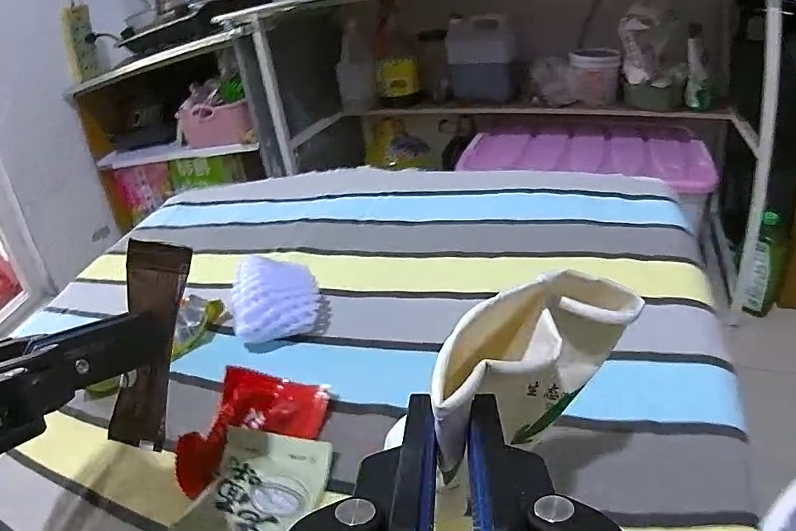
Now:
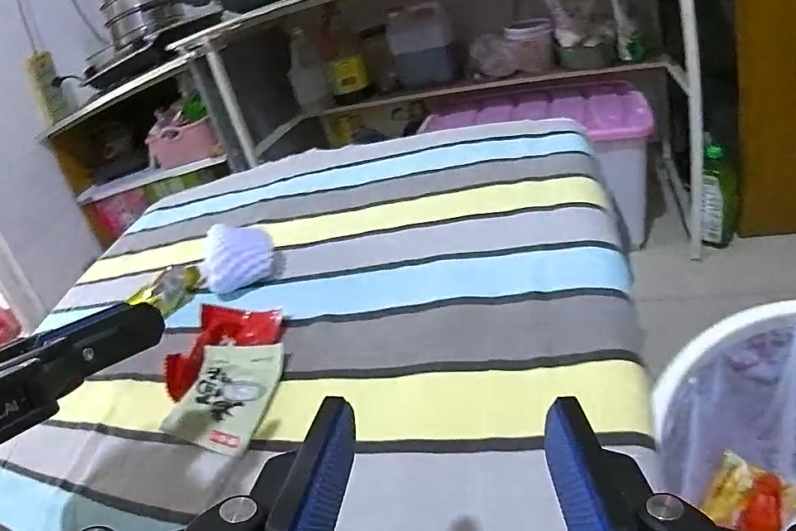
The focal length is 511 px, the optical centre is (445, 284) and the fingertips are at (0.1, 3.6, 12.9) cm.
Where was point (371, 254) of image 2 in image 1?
[439, 326]
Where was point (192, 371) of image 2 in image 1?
[211, 458]
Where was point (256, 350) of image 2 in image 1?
[295, 443]
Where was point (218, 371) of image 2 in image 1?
[244, 468]
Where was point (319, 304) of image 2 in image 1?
[375, 386]
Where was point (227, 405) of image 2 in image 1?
[255, 519]
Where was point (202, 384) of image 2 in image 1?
[224, 484]
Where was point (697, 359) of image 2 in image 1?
out of view
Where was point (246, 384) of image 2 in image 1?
[282, 491]
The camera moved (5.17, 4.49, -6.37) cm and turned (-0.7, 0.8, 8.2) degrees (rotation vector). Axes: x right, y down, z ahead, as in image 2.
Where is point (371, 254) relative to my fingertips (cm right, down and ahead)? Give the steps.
Match in image 1: (439, 326)
Lens distortion: small
Without the rotation = (439, 326) rotated by (0.7, -0.8, -8.2) degrees = (437, 321)
Disparity in y = 321 - 254 = 67 px
Pixels from centre = 321 - 284 = 37 px
Depth = (focal length * move down - pixels from centre * move ahead) / disparity = (511 * 4.49 - 37 * (-6.37)) / 67 = (2294.39 - (-235.69)) / 67 = 2530.08 / 67 = 37.8 cm
Right of the camera = (x - centre x) * depth / focal length = (371 - 445) * 37.8 / 511 = -5.5 cm
Down from the camera = (y - centre y) * depth / focal length = (254 - 284) * 37.8 / 511 = -2.2 cm
Offset = (right, down, depth) - fingertips = (-5.5, -2.2, 37.8) - (0.1, 3.6, 12.9) = (-5.6, -5.8, 24.9) cm
Between the fingers? no
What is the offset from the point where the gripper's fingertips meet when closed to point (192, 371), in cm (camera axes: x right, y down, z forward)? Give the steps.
Match in image 1: (211, 458)
Lens distortion: too large to triangulate
Depth by eye ~ 28.7 cm
Right of the camera ~ -15.8 cm
Down from the camera ~ 5.4 cm
Offset = (right, down, depth) - fingertips = (-15.8, 5.4, 28.7) - (0.1, 3.6, 12.9) = (-15.9, 1.8, 15.8) cm
Between the fingers? no
